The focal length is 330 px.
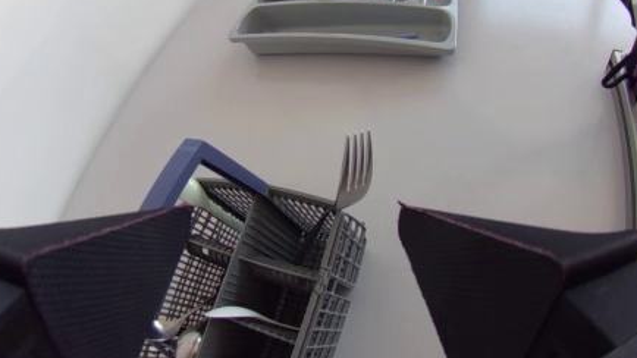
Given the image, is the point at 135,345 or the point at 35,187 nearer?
the point at 135,345

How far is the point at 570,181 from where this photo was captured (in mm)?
292

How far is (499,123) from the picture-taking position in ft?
1.152

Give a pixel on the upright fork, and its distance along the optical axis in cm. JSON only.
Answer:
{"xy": [352, 167], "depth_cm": 20.3}

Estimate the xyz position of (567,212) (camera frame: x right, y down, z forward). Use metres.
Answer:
(0.265, 0.047, 0.282)

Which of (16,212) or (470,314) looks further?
(16,212)

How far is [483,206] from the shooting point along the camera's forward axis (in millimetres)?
321

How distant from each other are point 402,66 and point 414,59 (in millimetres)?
21

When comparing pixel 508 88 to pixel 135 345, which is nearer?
pixel 135 345

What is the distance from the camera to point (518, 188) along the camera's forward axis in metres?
0.313

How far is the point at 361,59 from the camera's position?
462 millimetres

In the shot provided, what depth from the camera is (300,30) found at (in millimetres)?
533

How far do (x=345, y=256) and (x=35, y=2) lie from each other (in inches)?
26.66

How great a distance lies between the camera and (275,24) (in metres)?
0.543

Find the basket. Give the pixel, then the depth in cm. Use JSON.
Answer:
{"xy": [263, 234], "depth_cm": 28.4}

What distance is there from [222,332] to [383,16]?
46.3 centimetres

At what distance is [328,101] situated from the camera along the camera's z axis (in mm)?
447

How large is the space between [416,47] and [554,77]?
0.198 meters

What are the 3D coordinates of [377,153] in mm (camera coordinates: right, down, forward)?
(70, -29, 389)
